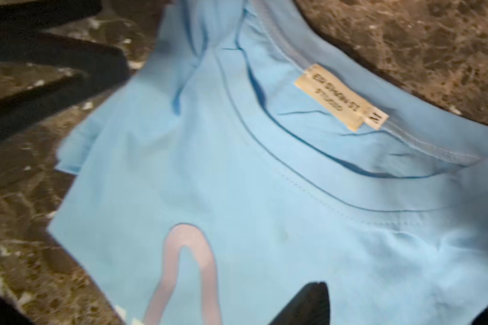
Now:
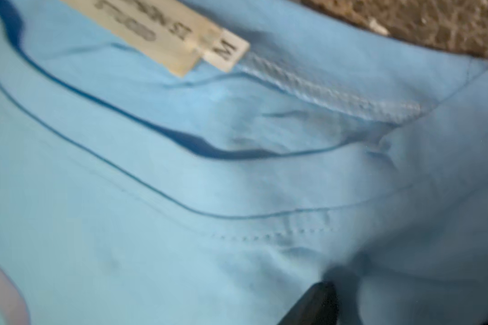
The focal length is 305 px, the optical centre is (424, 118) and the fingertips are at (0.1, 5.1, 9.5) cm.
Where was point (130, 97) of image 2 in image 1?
[319, 139]
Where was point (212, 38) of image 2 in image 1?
[369, 111]
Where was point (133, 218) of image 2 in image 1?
[303, 205]
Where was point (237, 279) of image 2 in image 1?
[367, 247]
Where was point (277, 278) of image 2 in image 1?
[388, 250]
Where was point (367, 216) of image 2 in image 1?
[446, 216]
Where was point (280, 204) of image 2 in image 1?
[395, 205]
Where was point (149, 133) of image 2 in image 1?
[326, 159]
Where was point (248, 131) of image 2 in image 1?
[382, 162]
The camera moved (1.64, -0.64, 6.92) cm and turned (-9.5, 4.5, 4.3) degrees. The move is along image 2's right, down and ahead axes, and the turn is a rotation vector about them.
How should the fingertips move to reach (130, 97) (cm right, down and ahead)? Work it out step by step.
Same point in image 1: (319, 139)
Lens distortion: small
With the camera's turn undone = (319, 139) rotated by (9.5, -4.5, -4.3) degrees = (291, 97)
Disparity in x = 291 - 130 = 161 px
Pixels from centre = 291 - 424 = -133 px
Depth = (focal length * move right - pixels from centre * move ahead) / disparity = (305 * 1.64 - (-133) * 6.92) / 161 = (500.2 - (-920.36)) / 161 = 1420.56 / 161 = 8.8 cm
Right of the camera = (x - centre x) * depth / focal length = (130 - 424) * 8.8 / 305 = -8.5 cm
Down from the camera = (y - centre y) * depth / focal length = (97 - 118) * 8.8 / 305 = -0.6 cm
Offset = (right, down, depth) - fingertips = (-8.5, -0.6, 8.8) - (0.1, 5.1, 9.5) = (-8.6, -5.7, -0.7) cm
Between the fingers? no
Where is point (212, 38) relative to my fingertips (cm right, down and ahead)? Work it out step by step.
Same point in image 1: (369, 111)
Lens distortion: small
With the camera's turn undone = (369, 111) rotated by (9.5, -4.5, -4.3) degrees = (340, 64)
Disparity in x = 340 - 212 = 128 px
Pixels from centre = 340 - 424 = -84 px
Depth = (focal length * move right - pixels from centre * move ahead) / disparity = (305 * 1.64 - (-84) * 6.92) / 128 = (500.2 - (-581.28)) / 128 = 1081.48 / 128 = 8.4 cm
Right of the camera = (x - centre x) * depth / focal length = (212 - 424) * 8.4 / 305 = -5.8 cm
Down from the camera = (y - centre y) * depth / focal length = (38 - 118) * 8.4 / 305 = -2.2 cm
Offset = (right, down, depth) - fingertips = (-5.8, -2.2, 8.4) - (0.1, 5.1, 9.5) = (-5.9, -7.3, -1.1) cm
Between the fingers? no
